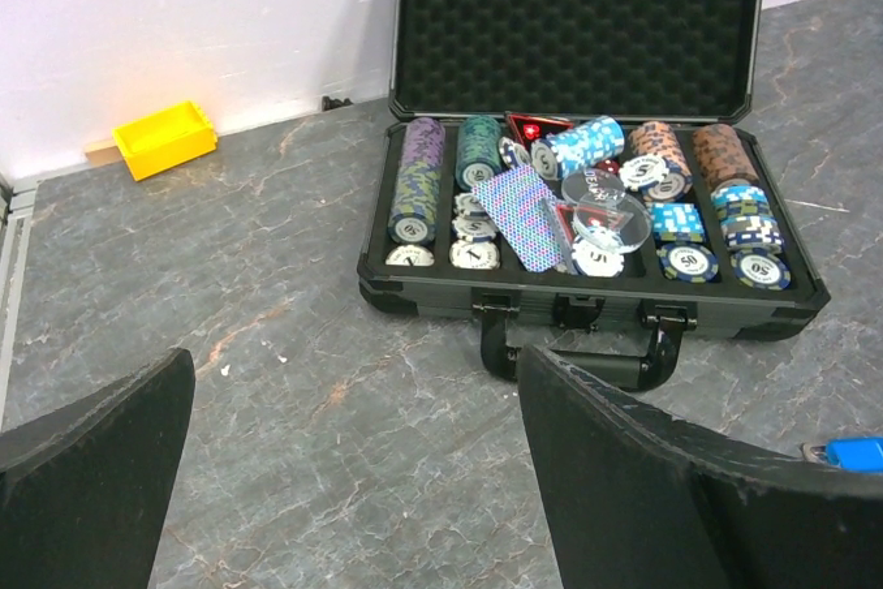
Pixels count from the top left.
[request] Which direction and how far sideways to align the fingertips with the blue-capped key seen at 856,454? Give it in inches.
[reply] Close to 12.9 in right.
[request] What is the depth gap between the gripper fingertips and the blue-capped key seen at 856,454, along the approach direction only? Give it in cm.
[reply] Around 6.7 cm forward.
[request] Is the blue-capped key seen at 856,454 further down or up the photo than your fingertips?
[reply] The blue-capped key seen at 856,454 is further down in the photo.
